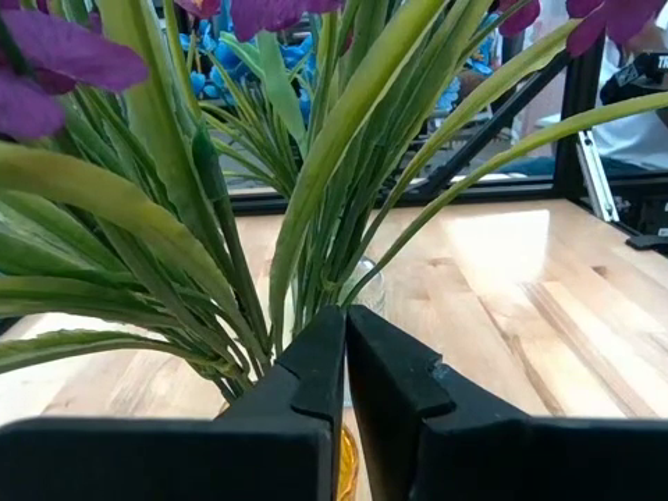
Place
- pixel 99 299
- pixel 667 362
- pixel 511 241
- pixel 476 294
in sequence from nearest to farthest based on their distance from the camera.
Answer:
1. pixel 99 299
2. pixel 667 362
3. pixel 476 294
4. pixel 511 241

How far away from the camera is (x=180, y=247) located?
8.2 cm

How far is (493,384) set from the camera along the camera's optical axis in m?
0.339

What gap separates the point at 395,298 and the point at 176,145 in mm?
392

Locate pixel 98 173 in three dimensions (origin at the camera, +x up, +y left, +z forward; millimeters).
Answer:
(11, 35, 64)

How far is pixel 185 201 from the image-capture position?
0.281ft

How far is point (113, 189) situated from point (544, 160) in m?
0.811

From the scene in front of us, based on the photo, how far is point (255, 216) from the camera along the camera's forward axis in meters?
0.693

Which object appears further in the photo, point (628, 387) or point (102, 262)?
point (628, 387)

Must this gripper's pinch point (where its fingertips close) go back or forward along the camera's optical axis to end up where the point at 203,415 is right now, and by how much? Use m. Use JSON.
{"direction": "forward", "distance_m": 0.207}

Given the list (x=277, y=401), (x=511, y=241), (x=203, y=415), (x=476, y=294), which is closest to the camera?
(x=277, y=401)

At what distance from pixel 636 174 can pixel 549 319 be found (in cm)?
48.5

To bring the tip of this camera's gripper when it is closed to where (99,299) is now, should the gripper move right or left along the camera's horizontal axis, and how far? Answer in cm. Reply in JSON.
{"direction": "left", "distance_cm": 4.8}

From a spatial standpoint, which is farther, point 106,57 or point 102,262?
point 102,262

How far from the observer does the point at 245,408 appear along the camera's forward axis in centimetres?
6.1

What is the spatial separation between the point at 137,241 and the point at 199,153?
2.0 centimetres

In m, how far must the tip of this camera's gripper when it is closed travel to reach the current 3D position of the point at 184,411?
0.259

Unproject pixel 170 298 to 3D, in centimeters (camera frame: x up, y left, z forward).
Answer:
(-1.0, 3.4, 9.2)

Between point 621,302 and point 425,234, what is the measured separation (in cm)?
23.1

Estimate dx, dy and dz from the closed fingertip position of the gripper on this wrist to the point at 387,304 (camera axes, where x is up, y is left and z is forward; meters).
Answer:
(-0.032, -0.049, 0.336)

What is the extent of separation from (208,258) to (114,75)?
1.54 inches

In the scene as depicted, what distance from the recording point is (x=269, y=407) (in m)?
0.061

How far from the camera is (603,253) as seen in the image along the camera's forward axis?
1.724 ft

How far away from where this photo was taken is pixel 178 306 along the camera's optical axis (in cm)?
9.5

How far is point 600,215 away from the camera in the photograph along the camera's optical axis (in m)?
0.642

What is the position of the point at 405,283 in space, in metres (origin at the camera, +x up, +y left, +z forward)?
(-0.035, -0.074, 0.481)

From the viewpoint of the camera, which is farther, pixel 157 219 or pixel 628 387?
pixel 628 387
